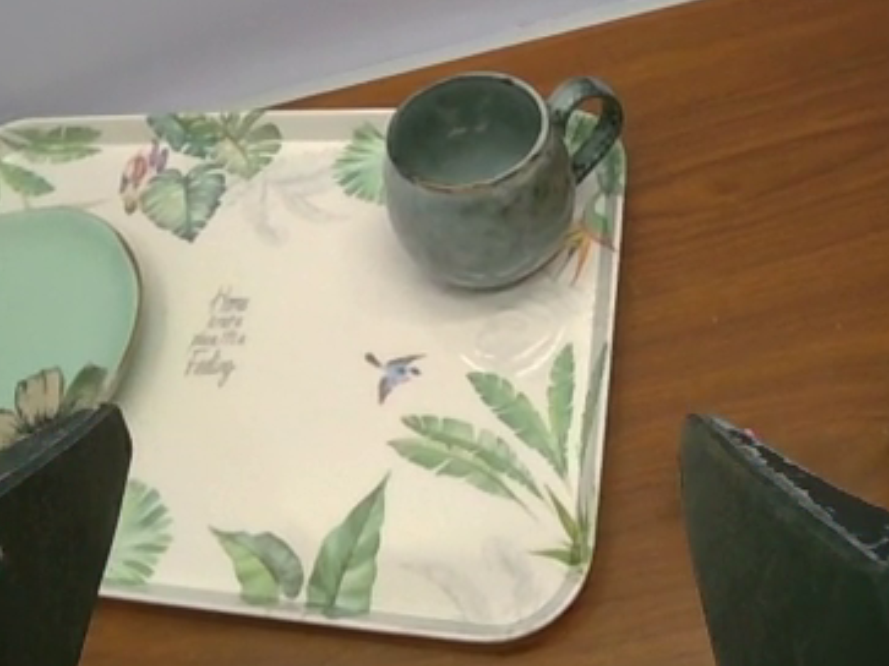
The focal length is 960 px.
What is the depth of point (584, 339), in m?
0.48
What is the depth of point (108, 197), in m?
0.61
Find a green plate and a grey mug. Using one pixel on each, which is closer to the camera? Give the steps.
Green plate: at (3, 331), depth ≈ 54.3 cm
Grey mug: at (461, 150), depth ≈ 48.9 cm
Depths: 48.9 < 54.3
Answer: grey mug
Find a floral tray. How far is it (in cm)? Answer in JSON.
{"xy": [368, 441], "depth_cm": 46.8}
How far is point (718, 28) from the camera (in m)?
0.60
